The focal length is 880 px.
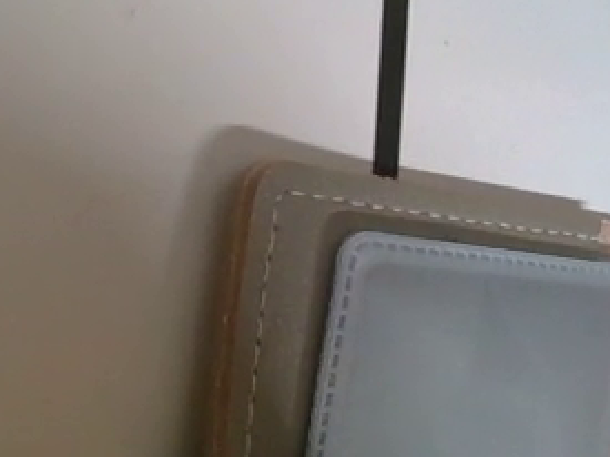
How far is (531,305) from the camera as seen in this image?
0.369 ft

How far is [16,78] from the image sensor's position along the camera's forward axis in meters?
0.08

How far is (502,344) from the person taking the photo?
11.0 centimetres

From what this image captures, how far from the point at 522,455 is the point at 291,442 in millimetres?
36

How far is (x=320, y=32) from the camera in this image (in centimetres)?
9.6

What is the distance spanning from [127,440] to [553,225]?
6.4 cm

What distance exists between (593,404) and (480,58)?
4.9 centimetres

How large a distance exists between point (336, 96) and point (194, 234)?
2.3cm

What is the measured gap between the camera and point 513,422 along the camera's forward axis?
0.11m

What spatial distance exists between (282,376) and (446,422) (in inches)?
0.97

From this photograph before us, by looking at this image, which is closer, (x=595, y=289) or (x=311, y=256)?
(x=311, y=256)

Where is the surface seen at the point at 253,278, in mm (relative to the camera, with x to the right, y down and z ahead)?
(-5, 5, 92)

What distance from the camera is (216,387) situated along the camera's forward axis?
93mm

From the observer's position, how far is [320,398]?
0.312 feet

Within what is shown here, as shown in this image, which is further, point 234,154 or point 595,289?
point 595,289

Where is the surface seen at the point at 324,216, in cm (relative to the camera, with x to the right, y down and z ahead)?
(0.2, -0.1, 9.5)

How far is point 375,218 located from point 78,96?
36mm

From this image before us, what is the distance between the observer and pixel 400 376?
0.10 meters

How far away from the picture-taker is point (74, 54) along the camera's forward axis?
81mm

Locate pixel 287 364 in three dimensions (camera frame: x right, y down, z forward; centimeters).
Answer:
(-0.2, 1.4, 9.3)

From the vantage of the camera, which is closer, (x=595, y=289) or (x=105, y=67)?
(x=105, y=67)
